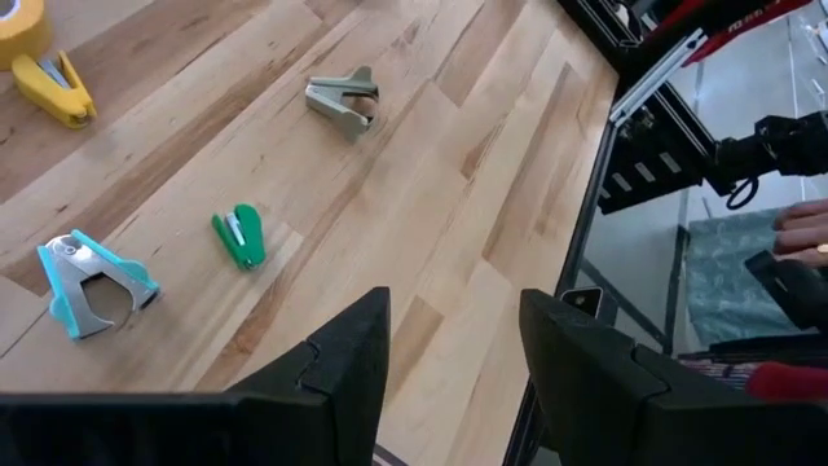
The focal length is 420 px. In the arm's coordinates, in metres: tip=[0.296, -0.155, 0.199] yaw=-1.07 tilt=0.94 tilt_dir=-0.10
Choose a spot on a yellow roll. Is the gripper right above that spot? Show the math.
Yellow roll: at (23, 23)
Where the gripper would land: (237, 364)
Offset right in the picture ≈ -0.141 m
Offset up in the picture ≈ 0.166 m
Picture right, in the arm's axes = (cos(yaw), sin(yaw)) = (cos(-1.07), sin(-1.07)) = (0.480, -0.877)
Picture up, in the arm's axes = (-sin(yaw), cos(yaw)) = (0.877, 0.480)
Move = offset right × picture right + offset up × picture up = -0.141 × (0.480, -0.877) + 0.166 × (0.877, 0.480) = (0.078, 0.203) m
Target = tip + move = (0.296, -0.155) + (0.078, 0.203) = (0.374, 0.048) m
Length of the move = √(0.078² + 0.203²) = 0.217 m
Lined up (within 0.02 m)? 0.217 ≥ 0.02, so no
